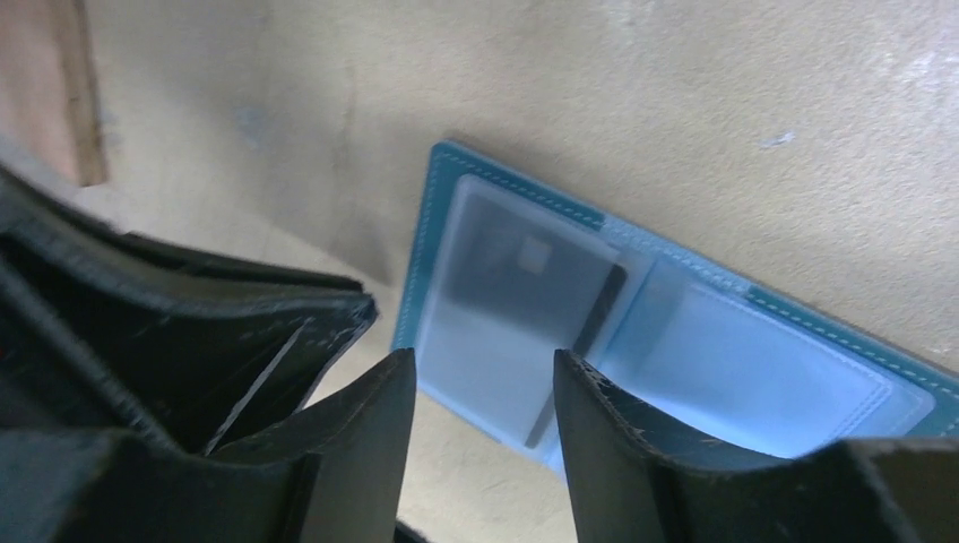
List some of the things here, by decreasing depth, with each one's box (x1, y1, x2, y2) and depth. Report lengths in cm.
1. blue plastic case: [394, 141, 959, 472]; 16.1 cm
2. black plastic object: [0, 172, 375, 453]; 11.7 cm

